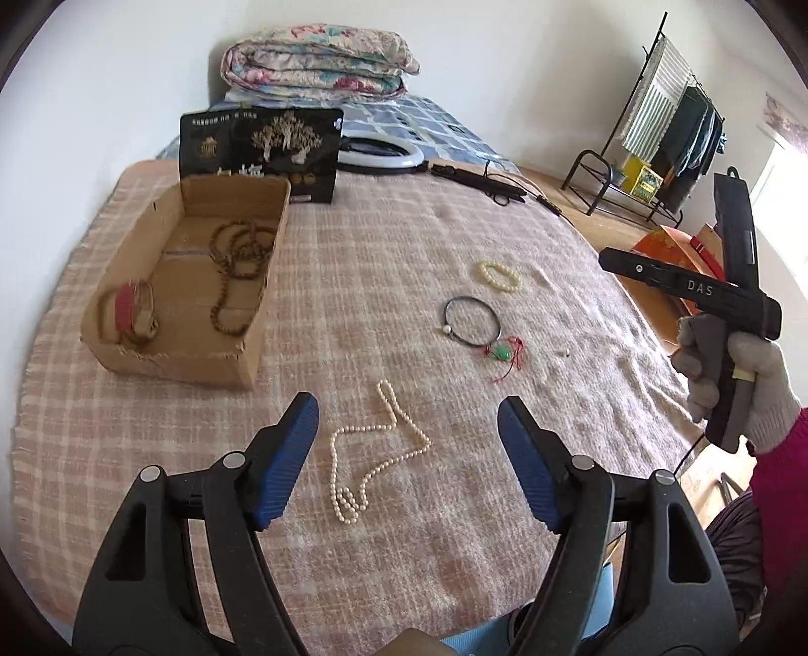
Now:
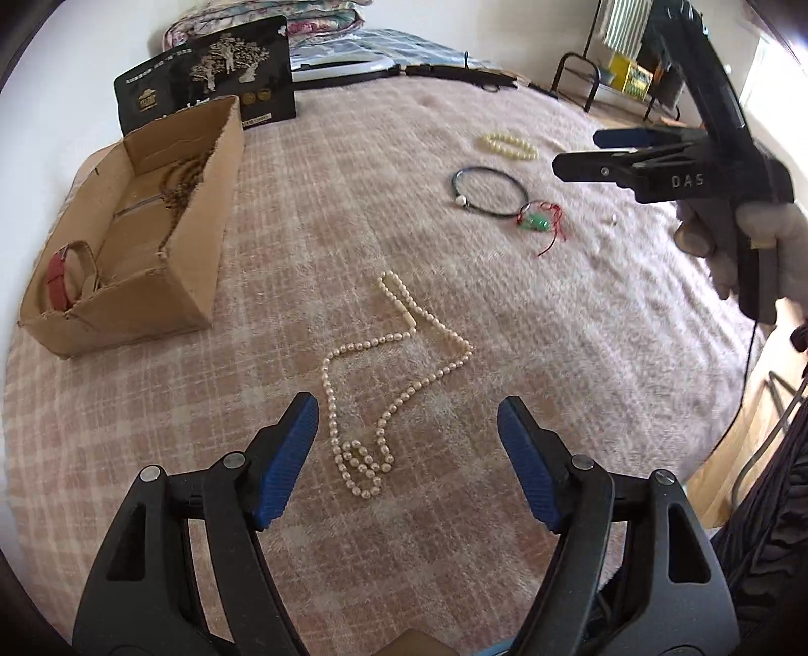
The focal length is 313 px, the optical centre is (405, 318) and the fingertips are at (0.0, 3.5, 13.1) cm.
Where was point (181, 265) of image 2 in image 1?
[248, 352]
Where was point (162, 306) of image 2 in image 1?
[226, 375]
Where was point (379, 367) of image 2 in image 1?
[368, 445]
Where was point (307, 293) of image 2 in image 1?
[326, 384]
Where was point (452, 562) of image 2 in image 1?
[394, 573]
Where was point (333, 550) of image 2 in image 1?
[320, 553]
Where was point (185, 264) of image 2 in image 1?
[250, 351]
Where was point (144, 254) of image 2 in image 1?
[196, 308]
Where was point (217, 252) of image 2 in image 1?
[261, 331]
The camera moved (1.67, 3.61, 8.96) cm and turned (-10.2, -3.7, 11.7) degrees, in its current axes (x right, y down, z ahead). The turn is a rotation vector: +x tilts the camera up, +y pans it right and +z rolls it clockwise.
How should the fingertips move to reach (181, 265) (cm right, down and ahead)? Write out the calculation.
Match in image 1: (248, 352)
Lens distortion: too large to triangulate
Depth ≈ 12.7 cm
Right of the camera ≈ -11.4 cm
Down from the camera ≈ -2.7 cm
From the fingertips = (right, down, depth) − fingertips = (-11.4, -2.7, 12.7) − (0.0, 3.5, 13.1) = (-11.4, -6.2, -0.4) cm
Between the fingers? no
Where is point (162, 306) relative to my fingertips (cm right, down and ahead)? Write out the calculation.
Match in image 1: (226, 375)
Lens distortion: too large to triangulate
Depth ≈ 13.2 cm
Right of the camera ≈ -13.2 cm
Down from the camera ≈ -0.6 cm
From the fingertips = (right, down, depth) − fingertips = (-13.2, -0.6, 13.2) − (0.0, 3.5, 13.1) = (-13.2, -4.1, 0.1) cm
Between the fingers? no
